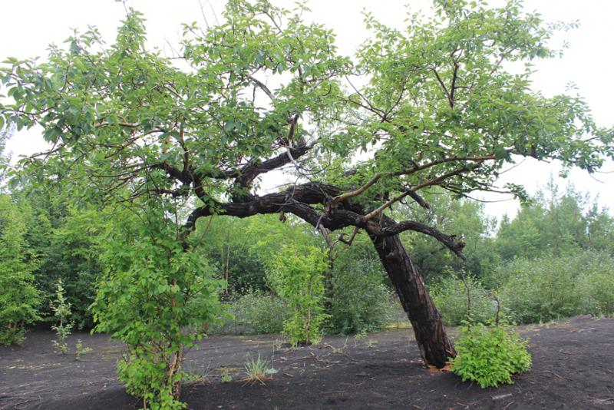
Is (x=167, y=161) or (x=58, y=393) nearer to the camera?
(x=167, y=161)

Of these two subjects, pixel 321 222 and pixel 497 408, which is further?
pixel 321 222

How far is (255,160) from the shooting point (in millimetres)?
4125

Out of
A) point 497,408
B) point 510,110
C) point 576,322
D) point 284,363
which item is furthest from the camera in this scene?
point 576,322

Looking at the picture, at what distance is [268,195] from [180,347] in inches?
69.0

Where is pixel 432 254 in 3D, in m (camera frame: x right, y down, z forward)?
(5.26, 2.07, 17.83)

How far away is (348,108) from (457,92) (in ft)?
4.38

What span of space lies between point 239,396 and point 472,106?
3364 mm

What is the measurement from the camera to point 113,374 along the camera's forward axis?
606 cm

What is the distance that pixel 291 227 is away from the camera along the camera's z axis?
10227mm

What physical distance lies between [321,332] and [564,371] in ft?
17.6

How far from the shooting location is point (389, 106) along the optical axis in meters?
4.59

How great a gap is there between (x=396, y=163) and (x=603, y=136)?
1666mm

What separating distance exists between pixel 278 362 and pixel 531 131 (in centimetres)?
437

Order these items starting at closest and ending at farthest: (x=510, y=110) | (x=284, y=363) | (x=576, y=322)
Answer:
(x=510, y=110) → (x=284, y=363) → (x=576, y=322)

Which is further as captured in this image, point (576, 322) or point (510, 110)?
point (576, 322)

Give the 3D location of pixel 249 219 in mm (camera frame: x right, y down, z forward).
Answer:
(-1968, 508, 14445)

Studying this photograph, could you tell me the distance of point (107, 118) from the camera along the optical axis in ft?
10.4

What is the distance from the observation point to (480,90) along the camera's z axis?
3859 mm

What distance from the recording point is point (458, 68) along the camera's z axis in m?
4.28

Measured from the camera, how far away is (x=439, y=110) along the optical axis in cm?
338

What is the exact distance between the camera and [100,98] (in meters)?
3.35

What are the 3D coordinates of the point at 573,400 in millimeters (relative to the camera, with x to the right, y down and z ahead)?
(2257, 1653, 3600)
